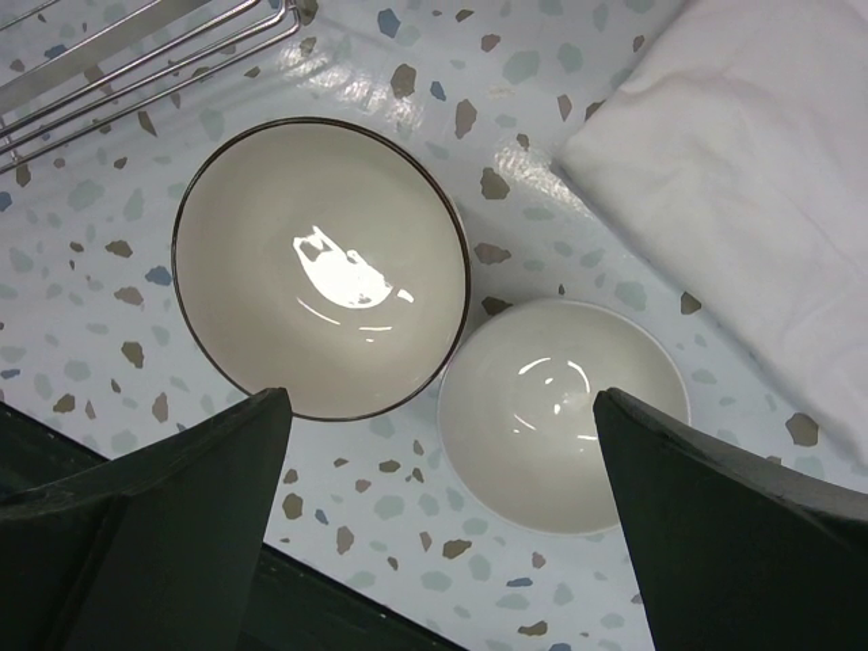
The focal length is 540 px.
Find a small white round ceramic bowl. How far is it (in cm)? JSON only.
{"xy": [522, 383], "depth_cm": 31.7}
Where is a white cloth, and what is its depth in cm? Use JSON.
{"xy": [724, 159], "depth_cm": 25.9}
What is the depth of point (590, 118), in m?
0.264
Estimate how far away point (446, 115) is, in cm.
30.0
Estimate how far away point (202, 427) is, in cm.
10.9
